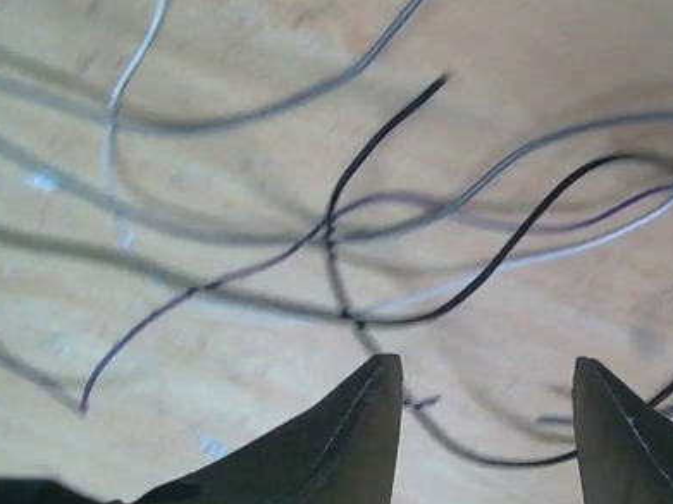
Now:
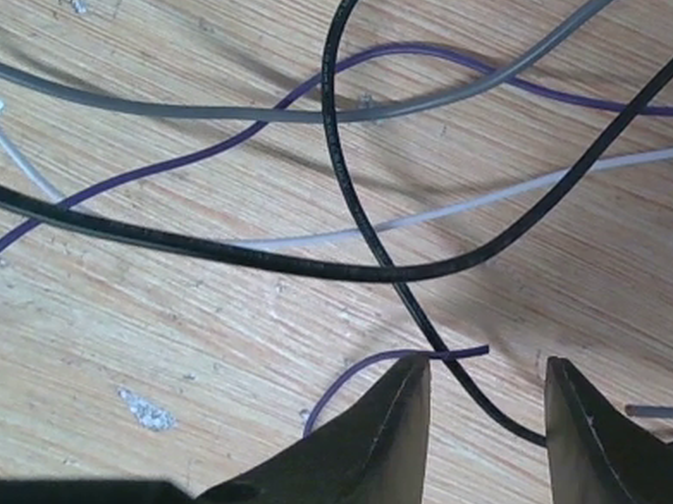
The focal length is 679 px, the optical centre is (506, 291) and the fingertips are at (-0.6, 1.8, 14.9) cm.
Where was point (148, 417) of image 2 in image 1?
[213, 450]
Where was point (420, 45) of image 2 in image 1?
[395, 195]
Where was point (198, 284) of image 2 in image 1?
[253, 353]
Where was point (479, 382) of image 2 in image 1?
[438, 418]
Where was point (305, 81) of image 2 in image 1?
[323, 219]
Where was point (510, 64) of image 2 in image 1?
[450, 204]
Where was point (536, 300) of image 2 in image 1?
[477, 354]
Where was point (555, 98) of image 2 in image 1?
[477, 224]
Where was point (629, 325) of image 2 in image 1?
[539, 367]
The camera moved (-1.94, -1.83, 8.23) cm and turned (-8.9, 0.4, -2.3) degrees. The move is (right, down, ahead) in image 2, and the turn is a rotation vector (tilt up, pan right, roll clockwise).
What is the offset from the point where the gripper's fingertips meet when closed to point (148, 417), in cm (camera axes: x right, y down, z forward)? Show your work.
Same point in image 1: (213, 450)
Lens distortion: small
With the camera's turn undone = (213, 450) rotated by (8.9, -0.4, 2.3) degrees = (210, 331)
Parallax in y = 331 - 417 = -86 px
Pixels from centre = 331 - 291 = 40 px
Depth = (focal length * move down - pixels from centre * move ahead) / parallax = (679 * (-1.83) - 40 * 8.23) / (-86) = (-1242.57 - 329.2) / (-86) = -1571.77 / (-86) = 18.3 cm
Right of the camera ≈ -9.8 cm
Down from the camera ≈ 3.4 cm
Offset = (right, down, depth) - fingertips = (-9.8, 3.4, 18.3) - (-0.6, 1.8, 14.9) = (-9.2, 1.6, 3.4) cm
Between the fingers? no
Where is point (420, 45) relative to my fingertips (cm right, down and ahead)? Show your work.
Same point in image 1: (395, 195)
Lens distortion: small
With the camera's turn undone = (395, 195) rotated by (8.9, -0.4, 2.3) degrees = (392, 79)
Parallax in y = 79 - 45 = 34 px
Pixels from centre = 79 - 291 = -212 px
Depth = (focal length * move down - pixels from centre * move ahead) / parallax = (679 * (-1.83) - (-212) * 8.23) / 34 = (-1242.57 - (-1744.76)) / 34 = 502.19 / 34 = 14.8 cm
Right of the camera = (x - centre x) * depth / focal length = (420 - 506) * 14.8 / 679 = -1.9 cm
Down from the camera = (y - centre y) * depth / focal length = (45 - 291) * 14.8 / 679 = -5.4 cm
Offset = (right, down, depth) - fingertips = (-1.9, -5.4, 14.8) - (-0.6, 1.8, 14.9) = (-1.3, -7.2, -0.1) cm
Between the fingers? no
